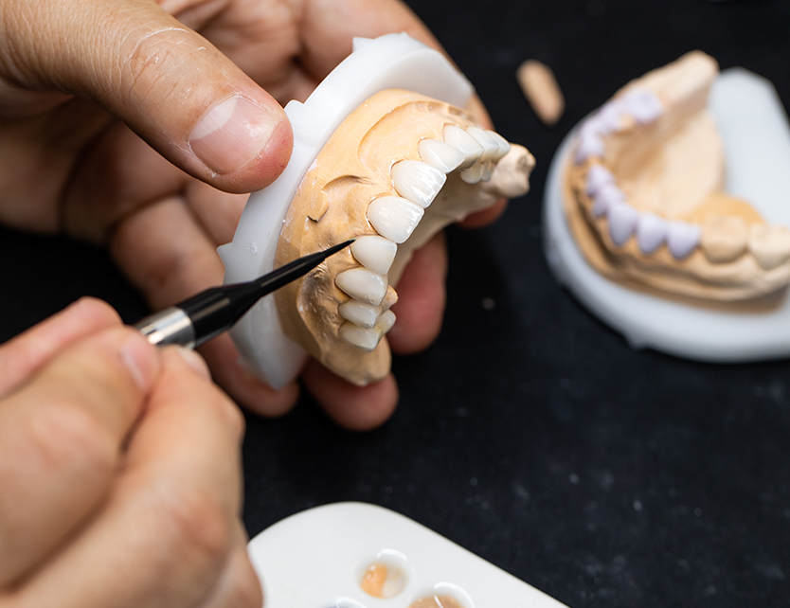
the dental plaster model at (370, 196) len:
62 mm.
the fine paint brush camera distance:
145 mm.
